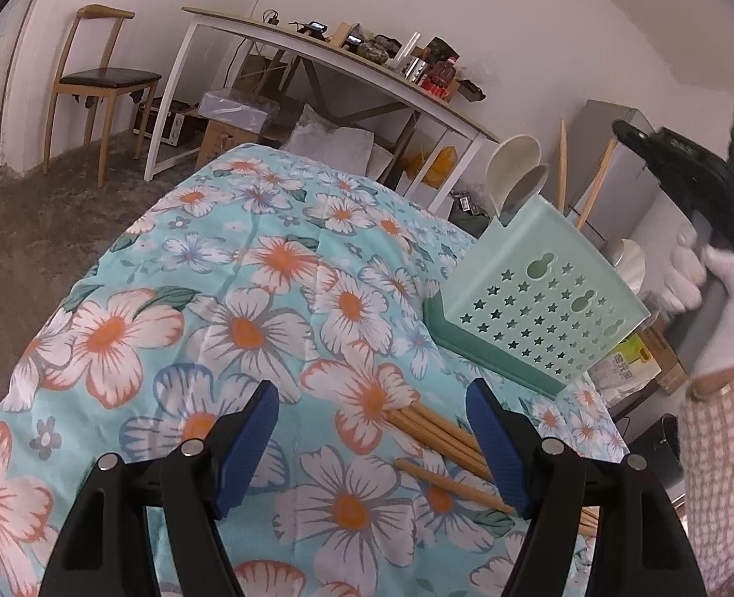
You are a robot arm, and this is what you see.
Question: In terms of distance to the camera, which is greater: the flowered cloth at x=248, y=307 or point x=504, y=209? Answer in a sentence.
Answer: Of the pair the flowered cloth at x=248, y=307 and point x=504, y=209, the one farther out is point x=504, y=209.

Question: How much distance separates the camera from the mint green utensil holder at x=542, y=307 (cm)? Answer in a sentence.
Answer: From the viewpoint of this photo, the mint green utensil holder at x=542, y=307 is 22.8 cm away.

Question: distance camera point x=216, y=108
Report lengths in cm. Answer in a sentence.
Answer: Seen from the camera, point x=216, y=108 lies at a depth of 97.4 cm.

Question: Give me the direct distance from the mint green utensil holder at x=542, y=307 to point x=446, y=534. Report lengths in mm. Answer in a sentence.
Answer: distance from the mint green utensil holder at x=542, y=307 to point x=446, y=534 is roughly 185 mm

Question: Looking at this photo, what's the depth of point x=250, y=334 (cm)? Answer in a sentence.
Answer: From the viewpoint of this photo, point x=250, y=334 is 14.4 cm away.

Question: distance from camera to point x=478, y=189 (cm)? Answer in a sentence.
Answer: The depth of point x=478, y=189 is 208.4 cm.

